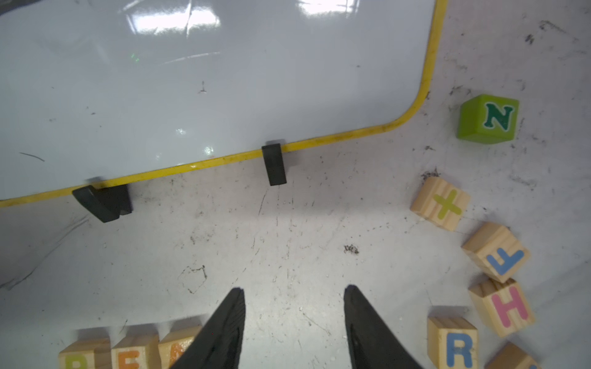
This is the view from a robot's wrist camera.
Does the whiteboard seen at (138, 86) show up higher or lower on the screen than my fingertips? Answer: The whiteboard seen at (138, 86) is higher in the photo.
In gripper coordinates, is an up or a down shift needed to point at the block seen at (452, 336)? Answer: Move down.
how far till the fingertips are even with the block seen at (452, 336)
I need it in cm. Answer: 2.9 cm more.
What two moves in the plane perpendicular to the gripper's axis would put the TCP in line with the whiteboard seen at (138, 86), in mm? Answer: Shift 92 mm left and 79 mm up.
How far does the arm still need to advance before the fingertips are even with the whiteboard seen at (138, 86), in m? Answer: Roughly 0.069 m.
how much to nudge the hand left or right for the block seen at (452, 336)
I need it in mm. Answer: Approximately 121 mm right.
